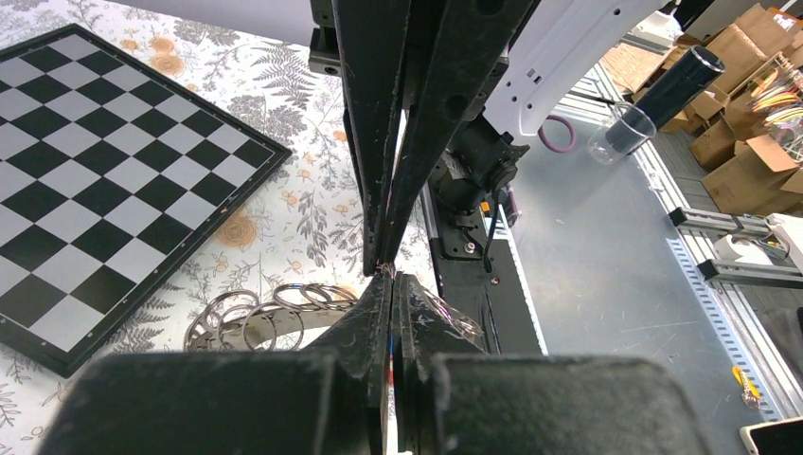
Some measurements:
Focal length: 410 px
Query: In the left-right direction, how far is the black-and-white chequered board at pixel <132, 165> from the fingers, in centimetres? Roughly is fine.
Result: 28 centimetres to the left
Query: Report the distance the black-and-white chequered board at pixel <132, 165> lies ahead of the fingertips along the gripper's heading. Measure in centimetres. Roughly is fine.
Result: 25 centimetres
